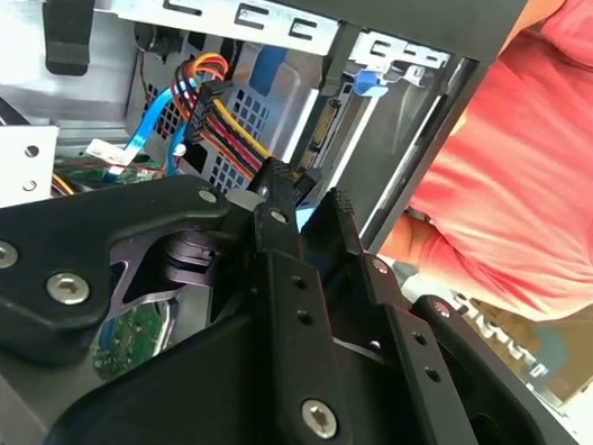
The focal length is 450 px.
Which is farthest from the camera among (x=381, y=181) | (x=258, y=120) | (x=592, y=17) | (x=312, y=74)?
(x=592, y=17)

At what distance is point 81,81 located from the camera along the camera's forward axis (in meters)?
0.27

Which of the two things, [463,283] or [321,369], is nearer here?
[321,369]

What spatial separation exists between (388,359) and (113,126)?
27.5 cm

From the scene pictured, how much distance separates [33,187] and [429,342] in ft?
0.34

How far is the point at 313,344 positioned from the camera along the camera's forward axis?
77 millimetres

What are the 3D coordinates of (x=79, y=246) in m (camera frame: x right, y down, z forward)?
(-0.038, 0.004, 0.076)

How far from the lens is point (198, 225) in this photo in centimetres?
10.3

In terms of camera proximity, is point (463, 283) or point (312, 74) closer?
point (312, 74)

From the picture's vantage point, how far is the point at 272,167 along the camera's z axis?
146 millimetres

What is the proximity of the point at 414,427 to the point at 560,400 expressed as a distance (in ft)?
10.11

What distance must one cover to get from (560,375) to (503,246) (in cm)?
234.0

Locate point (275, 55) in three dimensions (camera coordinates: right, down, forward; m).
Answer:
(-0.010, -0.079, 0.212)

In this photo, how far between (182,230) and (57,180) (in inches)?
6.15

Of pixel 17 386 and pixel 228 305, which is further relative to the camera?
pixel 228 305

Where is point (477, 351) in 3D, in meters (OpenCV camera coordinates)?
(0.043, 0.031, 0.108)

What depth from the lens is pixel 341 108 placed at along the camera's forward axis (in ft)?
0.69

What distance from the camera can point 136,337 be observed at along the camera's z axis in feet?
1.22

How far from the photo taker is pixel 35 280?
0.07m

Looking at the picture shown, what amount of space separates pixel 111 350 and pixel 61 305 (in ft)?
1.26

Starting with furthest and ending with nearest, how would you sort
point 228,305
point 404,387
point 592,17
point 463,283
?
point 463,283, point 592,17, point 228,305, point 404,387

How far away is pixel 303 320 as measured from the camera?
0.08m

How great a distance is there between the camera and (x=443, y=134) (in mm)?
259
